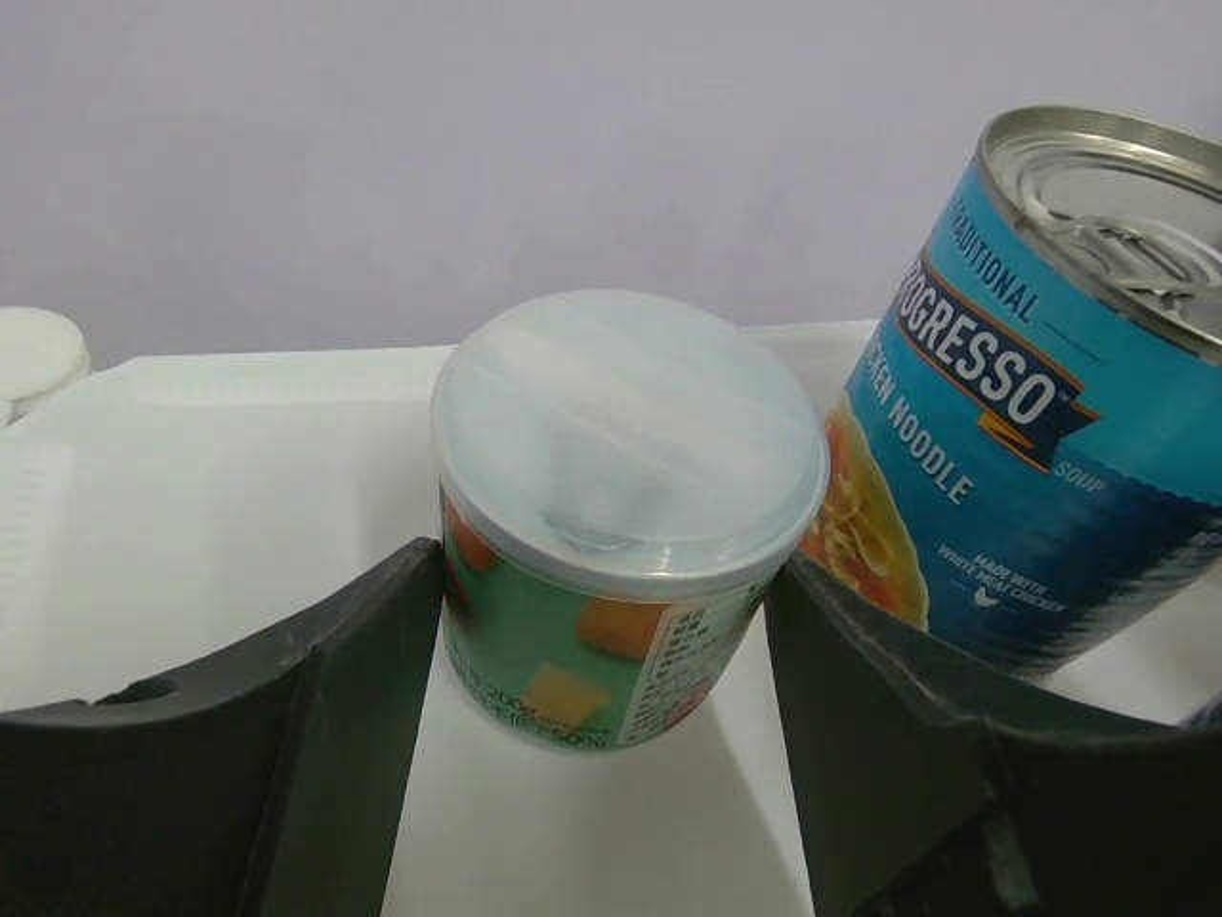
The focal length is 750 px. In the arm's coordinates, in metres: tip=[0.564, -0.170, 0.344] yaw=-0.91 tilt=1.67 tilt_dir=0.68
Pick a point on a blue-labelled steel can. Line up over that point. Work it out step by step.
Blue-labelled steel can: at (1024, 430)
Going straight down, the gripper lands at: (596, 561)
Error right in the picture ≈ 0.065 m
Error up in the picture ≈ 0.000 m
Picture right, in the arm's axes = (cos(yaw), sin(yaw)) = (cos(-0.91), sin(-0.91)) = (0.614, -0.790)
Picture up, in the arm's axes = (-sin(yaw), cos(yaw)) = (0.790, 0.614)
Move = error right × picture right + error up × picture up = 0.065 × (0.614, -0.790) + 0.000 × (0.790, 0.614) = (0.040, -0.051) m
Target = tip + move = (0.564, -0.170) + (0.040, -0.051) = (0.604, -0.221) m
Length of the move = √(0.040² + (-0.051)²) = 0.065 m
Lined up already (within 0.02 m)? 0.065 ≥ 0.02, so no
